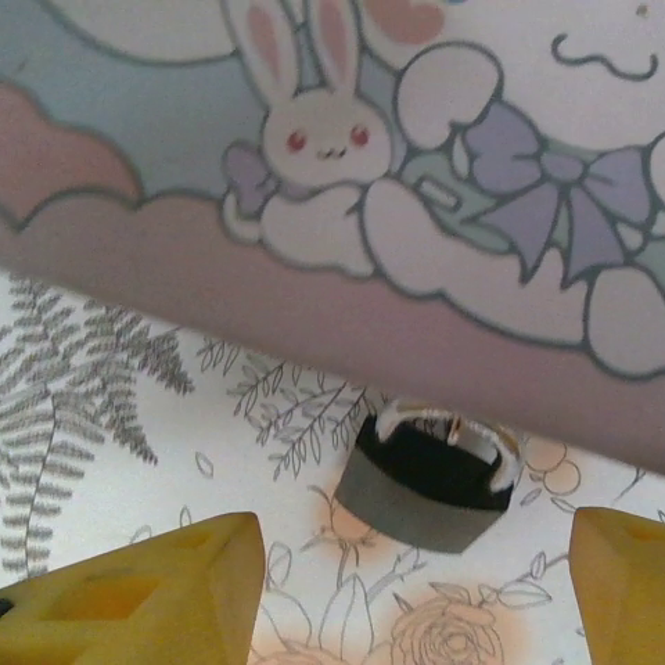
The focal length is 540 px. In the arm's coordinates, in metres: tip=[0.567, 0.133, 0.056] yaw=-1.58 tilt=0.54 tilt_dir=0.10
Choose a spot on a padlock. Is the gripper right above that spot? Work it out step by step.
Padlock: pixel (417, 488)
Going straight down, the gripper lands at: (424, 506)
Offset right in the image ~ -0.001 m
Offset up in the image ~ 0.004 m
Image right, in the arm's axes = (cos(yaw), sin(yaw)) = (cos(-1.58), sin(-1.58)) = (-0.009, -1.000)
Image up, in the arm's axes = (-sin(yaw), cos(yaw)) = (1.000, -0.009)
Move = offset right * image right + offset up * image up = -0.001 * (-0.009, -1.000) + 0.004 * (1.000, -0.009) = (0.004, 0.001) m
New position = tip + move = (0.567, 0.133) + (0.004, 0.001) = (0.571, 0.134) m
Distance to move = sqrt(0.004**2 + 0.001**2) = 0.004 m
Lined up (within 0.02 m)? 0.004 < 0.02, so yes
